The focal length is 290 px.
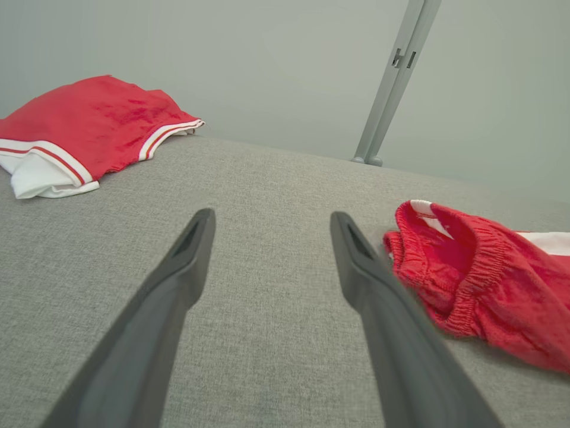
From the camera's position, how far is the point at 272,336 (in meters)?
0.19

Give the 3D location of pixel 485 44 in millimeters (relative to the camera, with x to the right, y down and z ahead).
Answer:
(431, -364, 623)

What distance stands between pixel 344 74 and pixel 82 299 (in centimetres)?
64.1

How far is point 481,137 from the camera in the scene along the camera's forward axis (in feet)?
2.48

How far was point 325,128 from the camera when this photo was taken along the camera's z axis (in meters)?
0.71

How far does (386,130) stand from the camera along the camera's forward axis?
730mm

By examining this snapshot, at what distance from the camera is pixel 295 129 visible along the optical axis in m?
0.71

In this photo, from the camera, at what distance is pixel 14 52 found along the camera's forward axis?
56.5 cm

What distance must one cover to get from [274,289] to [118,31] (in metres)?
0.65

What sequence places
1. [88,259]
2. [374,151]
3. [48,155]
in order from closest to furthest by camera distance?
[88,259], [48,155], [374,151]

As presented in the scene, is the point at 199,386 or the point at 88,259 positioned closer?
the point at 199,386

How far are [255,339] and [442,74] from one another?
0.72 metres

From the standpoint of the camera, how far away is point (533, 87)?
68.1 centimetres

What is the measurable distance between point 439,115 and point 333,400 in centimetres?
73.4

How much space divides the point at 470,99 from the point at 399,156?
19.9cm

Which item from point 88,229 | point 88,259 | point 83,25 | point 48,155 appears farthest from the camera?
point 83,25

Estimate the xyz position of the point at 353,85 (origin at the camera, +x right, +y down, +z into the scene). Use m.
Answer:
(0.154, -0.288, 0.650)

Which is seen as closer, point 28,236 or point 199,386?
point 199,386

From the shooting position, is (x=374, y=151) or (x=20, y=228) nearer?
(x=20, y=228)

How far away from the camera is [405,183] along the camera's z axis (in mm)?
404

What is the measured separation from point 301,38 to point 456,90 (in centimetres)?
38.0

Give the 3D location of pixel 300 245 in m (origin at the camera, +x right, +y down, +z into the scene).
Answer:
(0.014, 0.027, 0.254)

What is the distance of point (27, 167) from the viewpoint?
242 millimetres
